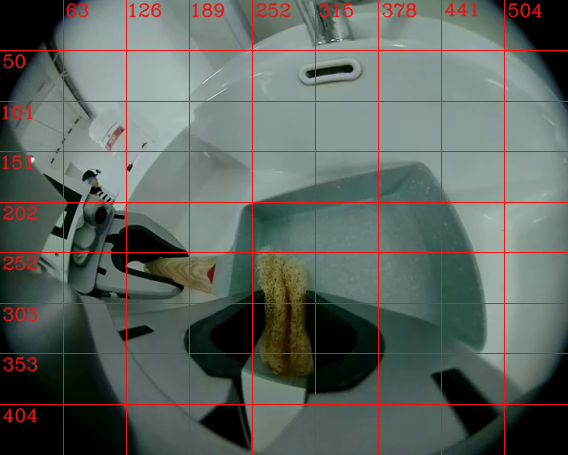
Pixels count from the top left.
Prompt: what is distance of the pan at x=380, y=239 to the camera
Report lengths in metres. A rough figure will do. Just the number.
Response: 0.11

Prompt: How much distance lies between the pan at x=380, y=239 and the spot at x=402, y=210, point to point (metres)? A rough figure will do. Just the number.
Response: 0.04

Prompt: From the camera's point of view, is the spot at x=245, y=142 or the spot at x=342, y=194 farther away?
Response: spot at x=245, y=142

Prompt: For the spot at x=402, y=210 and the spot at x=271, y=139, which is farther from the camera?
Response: spot at x=271, y=139

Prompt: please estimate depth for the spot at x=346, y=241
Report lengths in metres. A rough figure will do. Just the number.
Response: 0.12

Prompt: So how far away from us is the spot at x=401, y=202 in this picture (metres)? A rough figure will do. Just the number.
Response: 0.11

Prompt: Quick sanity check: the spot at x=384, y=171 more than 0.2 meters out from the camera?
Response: No

